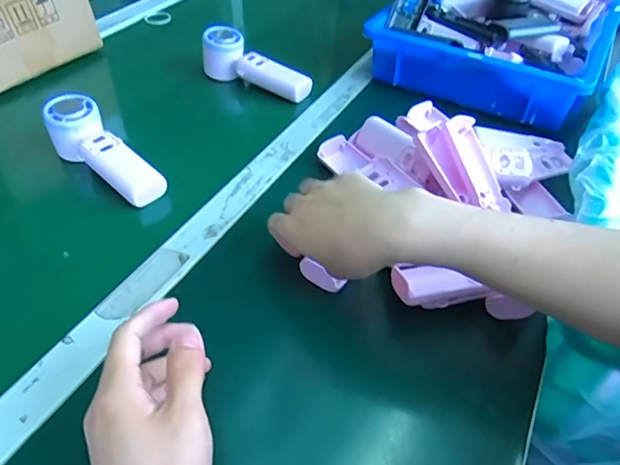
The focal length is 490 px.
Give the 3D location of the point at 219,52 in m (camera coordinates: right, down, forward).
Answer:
(-0.125, -0.248, 0.667)

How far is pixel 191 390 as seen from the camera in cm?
27.9

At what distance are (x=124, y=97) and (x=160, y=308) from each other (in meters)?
0.581

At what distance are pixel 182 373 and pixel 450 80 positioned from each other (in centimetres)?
50.6

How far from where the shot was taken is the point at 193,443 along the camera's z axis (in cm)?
26.5

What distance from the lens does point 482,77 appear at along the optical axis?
0.599m

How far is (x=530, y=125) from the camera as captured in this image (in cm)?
60.3

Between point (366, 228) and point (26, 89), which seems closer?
point (366, 228)

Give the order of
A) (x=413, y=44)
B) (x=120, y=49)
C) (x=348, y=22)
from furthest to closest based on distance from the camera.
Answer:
(x=348, y=22) > (x=120, y=49) > (x=413, y=44)

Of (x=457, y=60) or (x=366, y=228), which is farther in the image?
(x=457, y=60)

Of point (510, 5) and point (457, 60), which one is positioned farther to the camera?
point (510, 5)

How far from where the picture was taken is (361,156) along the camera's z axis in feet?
1.792

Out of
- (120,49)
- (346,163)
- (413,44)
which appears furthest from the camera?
(120,49)

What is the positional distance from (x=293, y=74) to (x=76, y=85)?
0.355m

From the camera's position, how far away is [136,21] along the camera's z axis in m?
0.838

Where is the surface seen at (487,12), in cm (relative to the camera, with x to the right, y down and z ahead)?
(27.9, -34.5, 76.3)

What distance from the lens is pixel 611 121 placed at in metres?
0.495

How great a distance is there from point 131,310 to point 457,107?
0.481 metres

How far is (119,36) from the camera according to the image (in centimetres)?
78.4

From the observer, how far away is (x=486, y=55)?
0.582 meters

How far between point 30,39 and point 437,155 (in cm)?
55.4

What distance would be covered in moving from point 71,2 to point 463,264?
0.650m

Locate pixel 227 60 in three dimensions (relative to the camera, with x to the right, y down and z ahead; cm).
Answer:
(-11.5, -23.8, 67.2)
